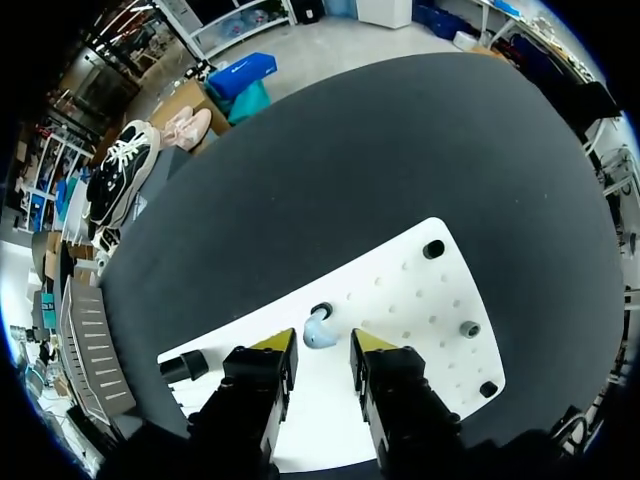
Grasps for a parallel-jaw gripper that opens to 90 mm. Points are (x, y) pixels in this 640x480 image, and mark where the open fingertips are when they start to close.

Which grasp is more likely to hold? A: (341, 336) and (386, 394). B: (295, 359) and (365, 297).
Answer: B

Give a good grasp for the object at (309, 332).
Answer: [[305, 345], [343, 307]]

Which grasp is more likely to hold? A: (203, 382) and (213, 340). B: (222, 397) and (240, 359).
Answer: A

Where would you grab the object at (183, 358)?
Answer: [[193, 335], [218, 384]]

